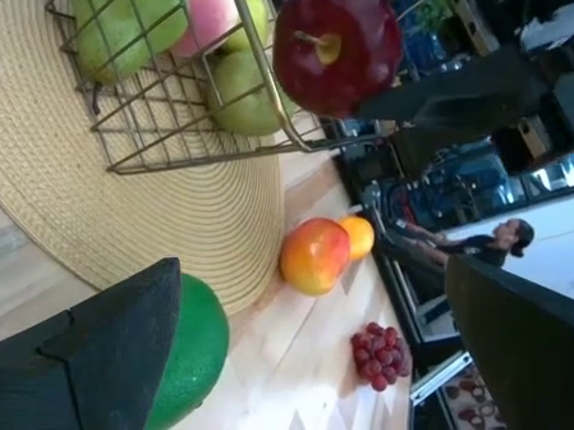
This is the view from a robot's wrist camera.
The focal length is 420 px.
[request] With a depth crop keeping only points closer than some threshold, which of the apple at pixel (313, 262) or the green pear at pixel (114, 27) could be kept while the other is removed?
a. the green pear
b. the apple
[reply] a.
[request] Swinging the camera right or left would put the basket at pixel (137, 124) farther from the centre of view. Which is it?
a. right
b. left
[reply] a.
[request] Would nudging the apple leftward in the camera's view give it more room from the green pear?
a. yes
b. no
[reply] b.
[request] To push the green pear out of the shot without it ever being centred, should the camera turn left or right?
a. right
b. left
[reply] a.
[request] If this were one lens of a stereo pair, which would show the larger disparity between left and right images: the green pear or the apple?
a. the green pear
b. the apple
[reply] a.
